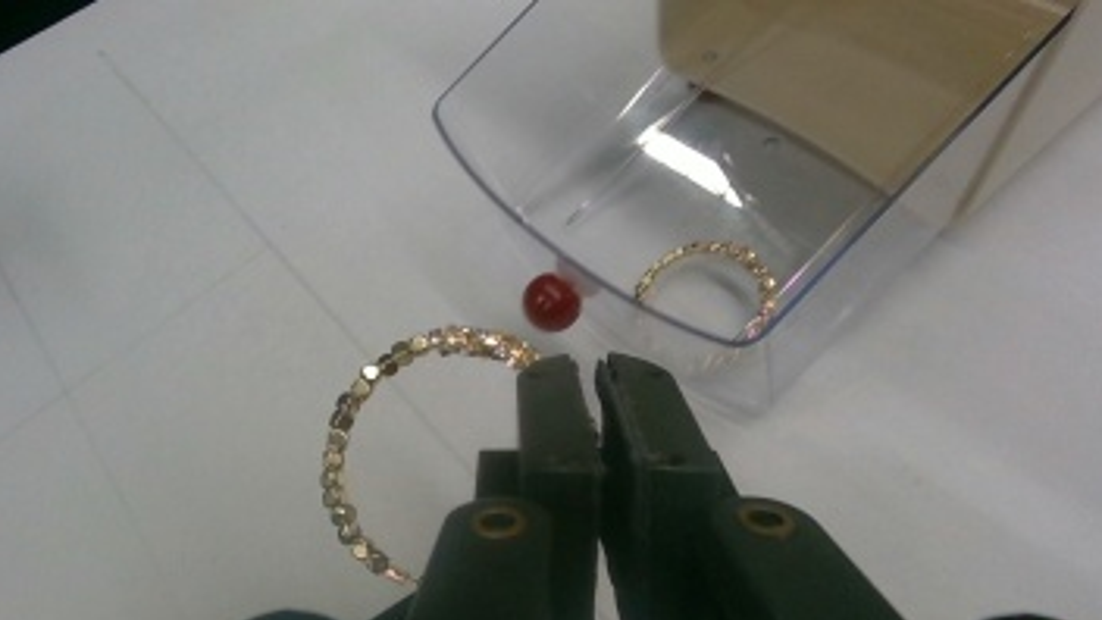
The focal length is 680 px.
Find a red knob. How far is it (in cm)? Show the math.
Pixel: (546, 295)
Edges: (552, 273), (552, 330)
Size in the image = 330 - 273 = 57 px
Real size ≈ 1.6 cm
Depth = focal length · real size / size in the image = 680 · 1.6 / 57 = 19.1 cm
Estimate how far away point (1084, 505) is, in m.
0.175
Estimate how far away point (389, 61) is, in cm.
31.0
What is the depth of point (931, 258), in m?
0.216
